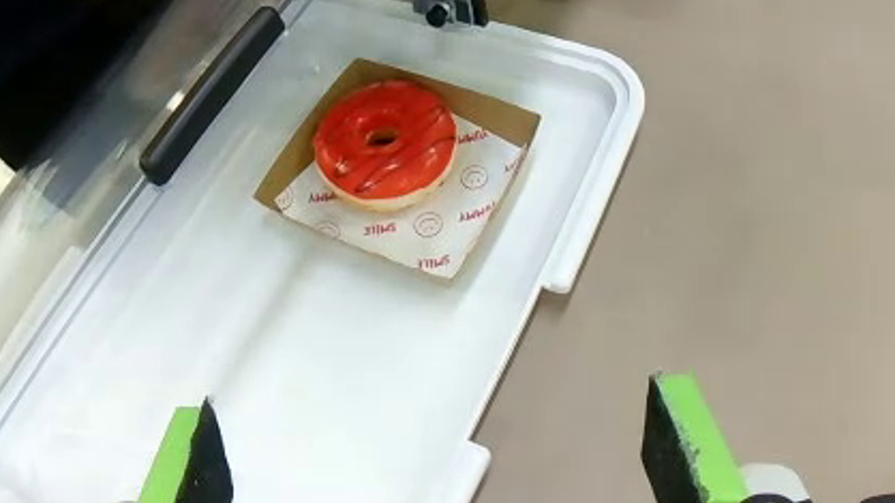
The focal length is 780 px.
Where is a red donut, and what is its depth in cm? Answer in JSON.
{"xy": [384, 140], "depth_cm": 49.5}
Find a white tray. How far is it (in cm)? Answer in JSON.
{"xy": [352, 369], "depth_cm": 43.9}
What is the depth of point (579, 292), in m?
0.453
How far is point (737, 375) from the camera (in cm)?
40.9
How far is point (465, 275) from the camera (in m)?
0.463
